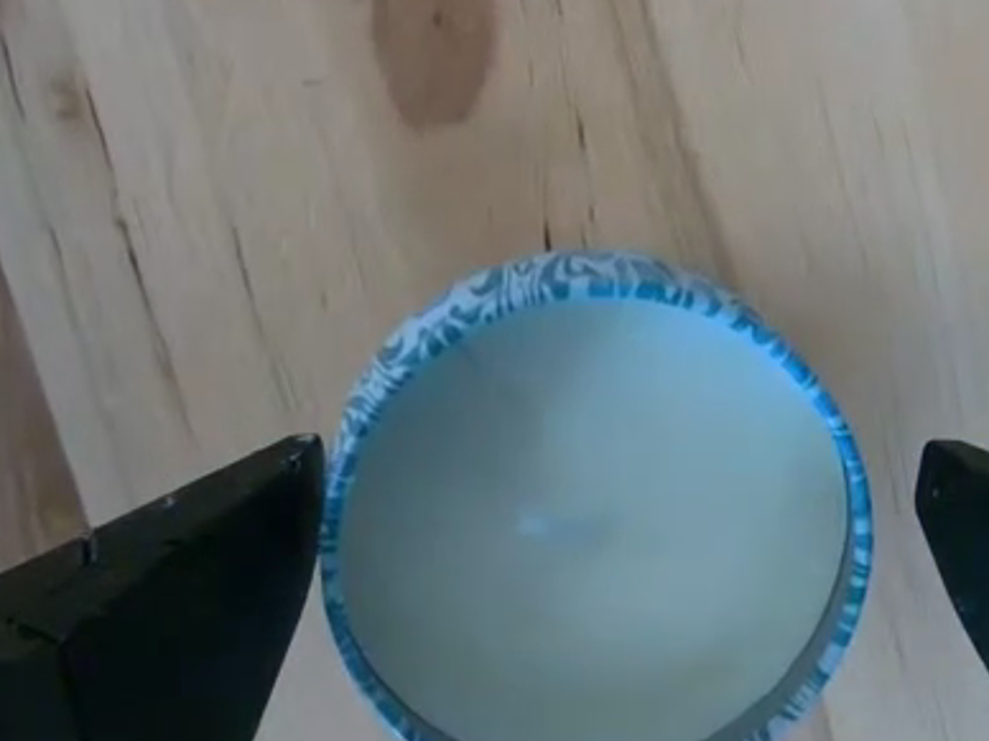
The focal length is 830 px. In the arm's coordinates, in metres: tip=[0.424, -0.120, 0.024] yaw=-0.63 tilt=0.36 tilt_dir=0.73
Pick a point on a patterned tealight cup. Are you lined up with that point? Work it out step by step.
Patterned tealight cup: pixel (600, 533)
Where the gripper would land: (626, 492)
Gap right in the picture ≈ -0.005 m
Gap up in the picture ≈ -0.002 m
Picture right, in the arm's axes = (cos(yaw), sin(yaw)) = (cos(-0.63), sin(-0.63)) = (0.808, -0.589)
Picture up, in the arm's axes = (-sin(yaw), cos(yaw)) = (0.589, 0.808)
Move = gap right × picture right + gap up × picture up = -0.005 × (0.808, -0.589) + (-0.002) × (0.589, 0.808) = (-0.005, 0.001) m
Target = tip + move = (0.424, -0.120) + (-0.005, 0.001) = (0.419, -0.119) m
Length of the move = √((-0.005)² + 0.001²) = 0.005 m
Lined up (within 0.02 m)? 0.005 < 0.02, so yes
